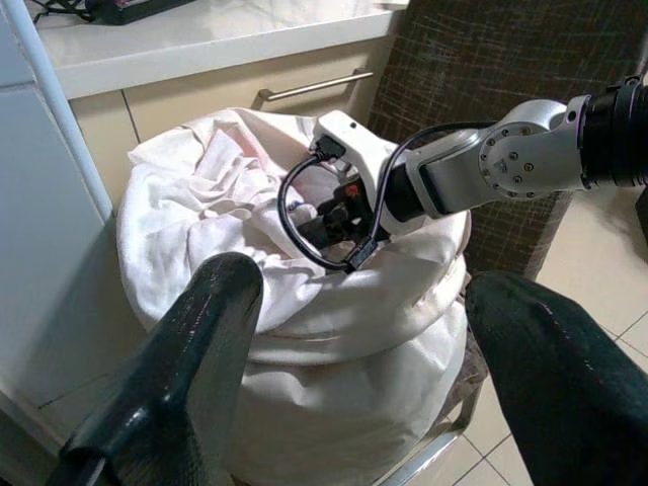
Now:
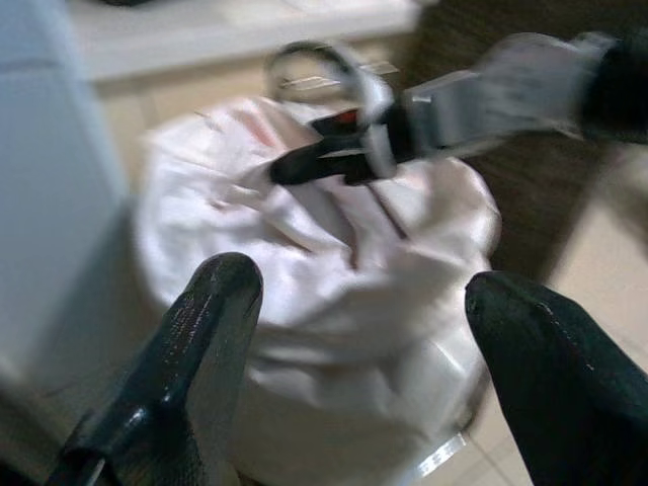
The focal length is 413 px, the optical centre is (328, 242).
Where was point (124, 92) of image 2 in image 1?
[109, 108]
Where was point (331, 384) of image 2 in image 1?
[317, 386]
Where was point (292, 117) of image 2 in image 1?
[276, 128]
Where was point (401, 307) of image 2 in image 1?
[382, 307]
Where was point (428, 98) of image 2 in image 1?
moved
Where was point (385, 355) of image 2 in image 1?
[368, 356]
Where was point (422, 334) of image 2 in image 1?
[405, 334]
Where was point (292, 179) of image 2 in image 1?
moved
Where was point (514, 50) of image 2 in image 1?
moved
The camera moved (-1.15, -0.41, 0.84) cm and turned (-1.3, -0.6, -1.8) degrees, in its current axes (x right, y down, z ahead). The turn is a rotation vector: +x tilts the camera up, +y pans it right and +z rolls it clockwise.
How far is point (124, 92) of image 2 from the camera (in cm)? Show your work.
Match in image 1: (109, 108)
Lens distortion: small
Corrected for the turn = (109, 108) rotated by (1.3, 0.6, 1.8) degrees = (117, 92)
Disparity in x = 117 - 124 = -7 px, too small to triangulate
Depth by eye ~ 46.8 cm
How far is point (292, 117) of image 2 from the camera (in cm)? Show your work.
Match in image 1: (276, 128)
Lens distortion: small
Corrected for the turn = (276, 128) rotated by (1.3, 0.6, 1.8) degrees = (284, 116)
Disparity in x = 284 - 292 = -8 px, too small to triangulate
Depth by eye ~ 53.0 cm
